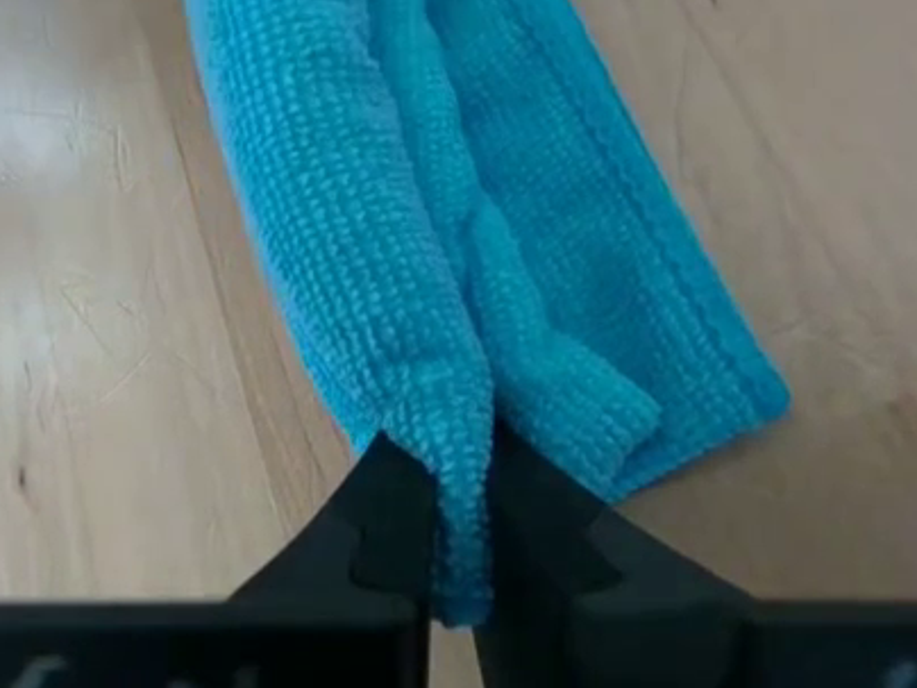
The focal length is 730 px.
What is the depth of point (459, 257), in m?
0.110
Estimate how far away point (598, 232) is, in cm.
11.2
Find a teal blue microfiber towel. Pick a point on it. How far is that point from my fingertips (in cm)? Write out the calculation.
Where the fingertips would meet: at (456, 441), depth ≈ 10.9 cm
Teal blue microfiber towel: at (500, 289), depth ≈ 10.8 cm
Forward = object depth - fingertip depth = 10.8 - 10.9 = -0.1 cm
Right of the fingertips ≈ 0.6 cm
Down from the fingertips ≈ -2.3 cm
Straight-line distance = sqrt(forward^2 + right^2 + down^2) = sqrt((-0.1)^2 + 0.6^2 + (-2.3)^2) = 2.4 cm
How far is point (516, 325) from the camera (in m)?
0.106
